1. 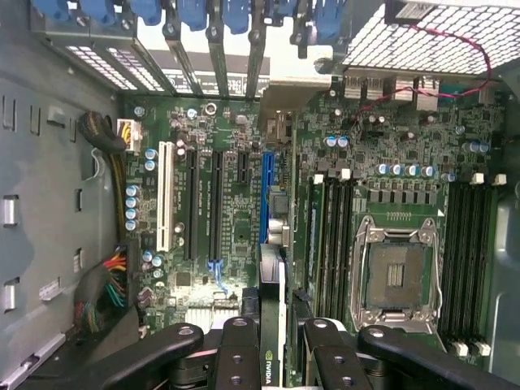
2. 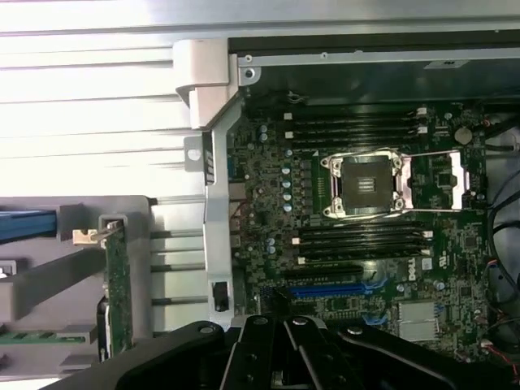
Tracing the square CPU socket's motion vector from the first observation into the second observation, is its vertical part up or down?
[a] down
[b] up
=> [b] up
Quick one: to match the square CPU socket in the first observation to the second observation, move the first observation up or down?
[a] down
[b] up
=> [b] up
